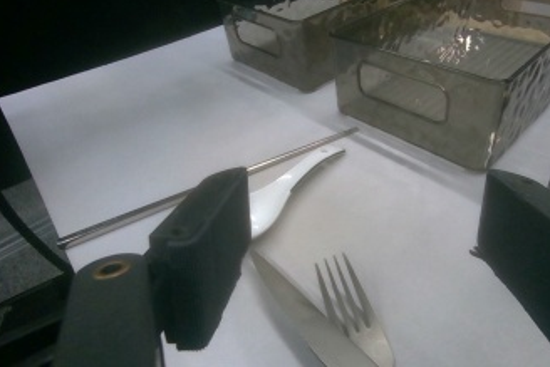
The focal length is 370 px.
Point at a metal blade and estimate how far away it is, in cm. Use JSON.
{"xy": [327, 344], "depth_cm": 17.1}
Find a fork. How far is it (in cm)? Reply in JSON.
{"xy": [358, 324], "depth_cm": 19.0}
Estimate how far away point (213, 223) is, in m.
0.074
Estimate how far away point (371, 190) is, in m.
0.266
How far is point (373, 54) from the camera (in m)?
0.278
